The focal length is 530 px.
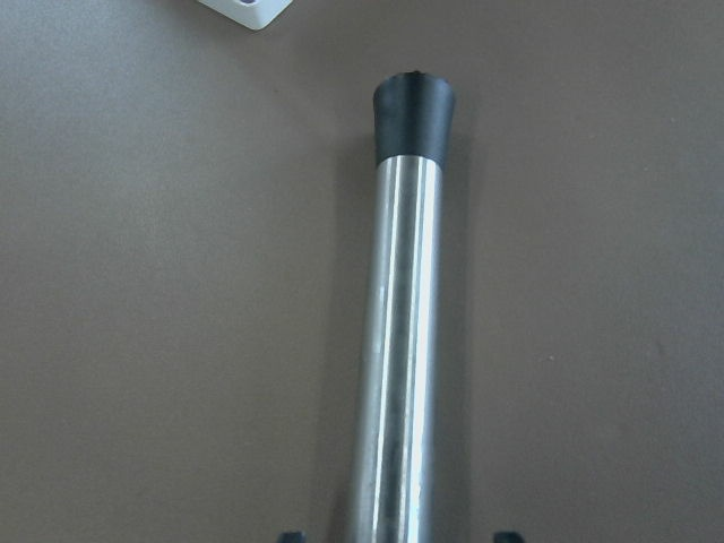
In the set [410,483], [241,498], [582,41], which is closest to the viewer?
[410,483]

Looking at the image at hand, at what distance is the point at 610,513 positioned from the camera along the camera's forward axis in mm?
159

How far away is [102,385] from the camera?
19.1 centimetres

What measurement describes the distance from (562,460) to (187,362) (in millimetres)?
132

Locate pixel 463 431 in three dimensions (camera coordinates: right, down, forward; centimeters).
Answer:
(3.3, 5.2, 17.3)

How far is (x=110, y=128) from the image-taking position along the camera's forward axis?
0.238 meters

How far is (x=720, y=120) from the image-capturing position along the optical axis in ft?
0.688

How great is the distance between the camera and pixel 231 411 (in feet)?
0.600

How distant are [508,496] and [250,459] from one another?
0.084 metres

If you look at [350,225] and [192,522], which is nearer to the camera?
[192,522]

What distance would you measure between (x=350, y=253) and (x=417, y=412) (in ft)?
0.229

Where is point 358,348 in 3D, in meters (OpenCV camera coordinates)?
(-0.002, 0.026, 0.187)

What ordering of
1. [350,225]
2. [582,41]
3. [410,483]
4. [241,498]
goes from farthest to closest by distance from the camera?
[582,41], [350,225], [241,498], [410,483]

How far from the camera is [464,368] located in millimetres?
181

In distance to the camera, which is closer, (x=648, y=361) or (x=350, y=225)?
(x=648, y=361)

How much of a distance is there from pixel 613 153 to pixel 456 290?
8.6cm

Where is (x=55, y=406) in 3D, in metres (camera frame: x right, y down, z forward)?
(-0.111, 0.048, 0.189)

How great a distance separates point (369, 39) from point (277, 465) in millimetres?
189

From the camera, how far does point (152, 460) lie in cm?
17.9

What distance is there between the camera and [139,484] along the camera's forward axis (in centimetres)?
17.6

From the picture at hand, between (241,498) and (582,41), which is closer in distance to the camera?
(241,498)

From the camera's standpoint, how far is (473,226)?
0.662ft
